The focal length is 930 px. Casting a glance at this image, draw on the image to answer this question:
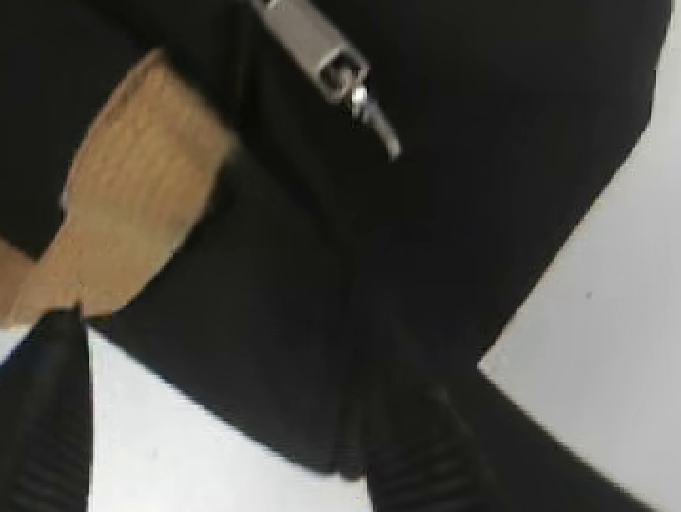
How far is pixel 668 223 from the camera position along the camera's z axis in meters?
0.322

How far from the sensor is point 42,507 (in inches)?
3.63

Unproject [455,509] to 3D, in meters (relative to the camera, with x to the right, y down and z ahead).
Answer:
(0.010, 0.022, 0.087)

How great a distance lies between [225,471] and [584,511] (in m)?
0.261

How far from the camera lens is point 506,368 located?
1.059ft

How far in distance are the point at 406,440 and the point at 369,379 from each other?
0.016 meters

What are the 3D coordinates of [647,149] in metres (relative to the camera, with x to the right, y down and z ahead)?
(0.102, -0.036, 0.326)

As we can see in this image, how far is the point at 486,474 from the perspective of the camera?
8.4 cm

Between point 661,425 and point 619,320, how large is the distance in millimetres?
34

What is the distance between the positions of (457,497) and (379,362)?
27 mm

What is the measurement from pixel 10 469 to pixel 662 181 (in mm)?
282

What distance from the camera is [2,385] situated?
0.094 meters

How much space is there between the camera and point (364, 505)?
32.3 cm

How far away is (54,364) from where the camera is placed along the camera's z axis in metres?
0.098

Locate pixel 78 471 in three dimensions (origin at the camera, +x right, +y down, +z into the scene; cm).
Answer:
(-3.1, 2.5, 11.0)

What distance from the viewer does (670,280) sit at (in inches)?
12.60

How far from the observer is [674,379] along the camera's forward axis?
0.317 meters
